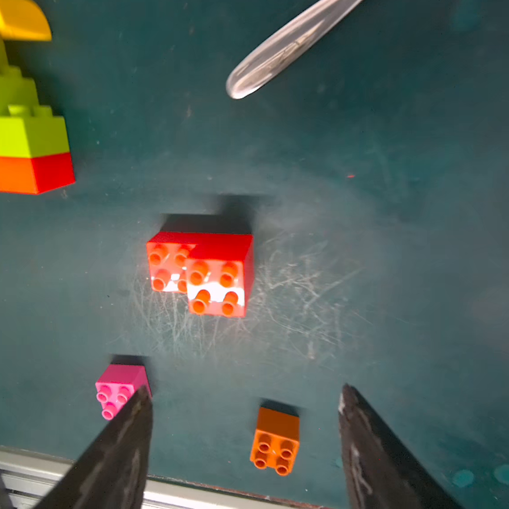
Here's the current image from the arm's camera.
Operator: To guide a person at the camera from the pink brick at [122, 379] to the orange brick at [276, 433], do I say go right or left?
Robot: right
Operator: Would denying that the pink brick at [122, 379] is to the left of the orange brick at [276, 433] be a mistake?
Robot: yes
